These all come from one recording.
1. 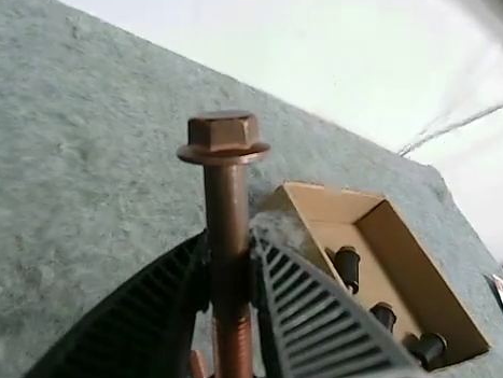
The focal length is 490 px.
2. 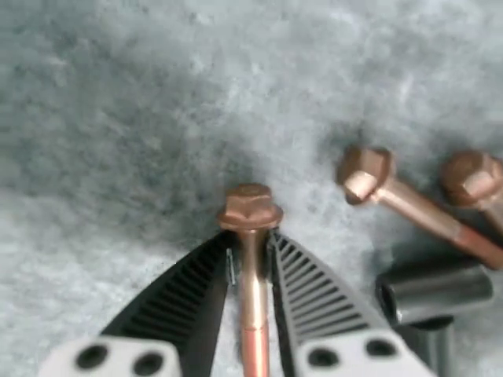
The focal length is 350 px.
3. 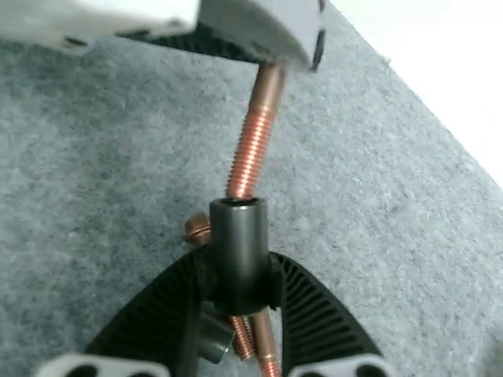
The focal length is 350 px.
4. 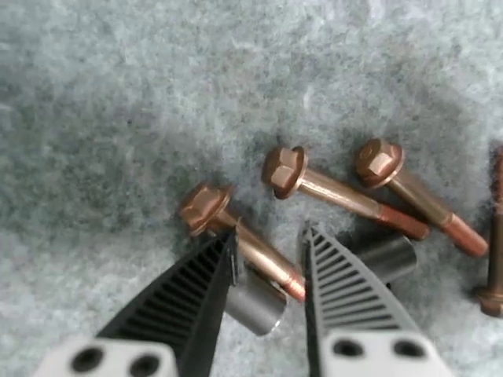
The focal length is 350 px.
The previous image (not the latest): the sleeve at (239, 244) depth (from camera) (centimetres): 10.9
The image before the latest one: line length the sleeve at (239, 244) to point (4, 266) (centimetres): 10.6
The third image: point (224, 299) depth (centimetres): 11.3
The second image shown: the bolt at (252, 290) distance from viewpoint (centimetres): 11.2
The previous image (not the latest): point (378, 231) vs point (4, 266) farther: point (378, 231)
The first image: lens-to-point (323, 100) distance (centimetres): 60.3
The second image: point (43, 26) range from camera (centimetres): 9.5
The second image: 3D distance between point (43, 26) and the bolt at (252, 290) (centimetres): 9.6
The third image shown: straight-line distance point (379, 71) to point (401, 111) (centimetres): 6.4
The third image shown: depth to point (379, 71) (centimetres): 41.2
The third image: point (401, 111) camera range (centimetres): 38.2
